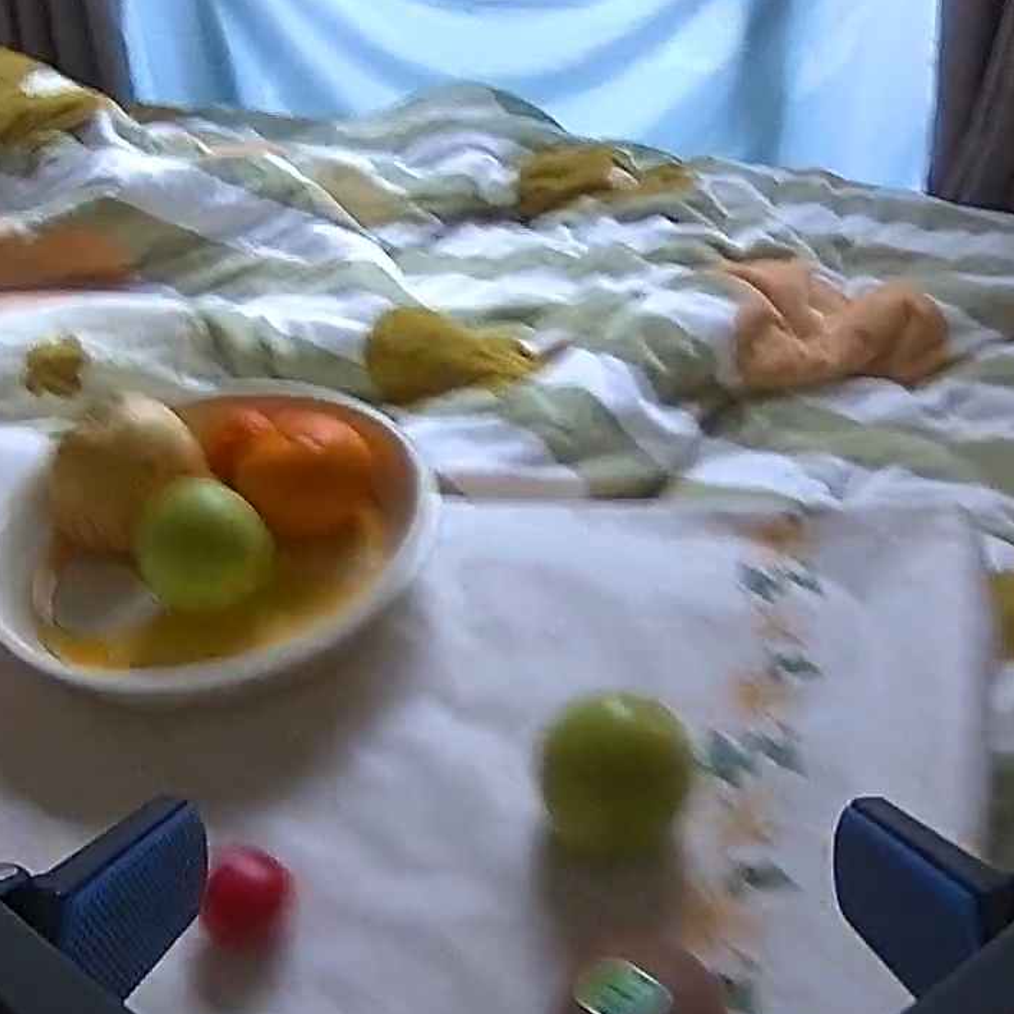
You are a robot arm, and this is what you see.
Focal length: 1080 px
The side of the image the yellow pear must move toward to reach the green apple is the right.
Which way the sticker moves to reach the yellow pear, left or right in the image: left.
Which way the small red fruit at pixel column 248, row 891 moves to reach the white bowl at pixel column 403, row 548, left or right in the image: right.
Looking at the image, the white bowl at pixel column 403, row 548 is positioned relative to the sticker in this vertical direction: up.
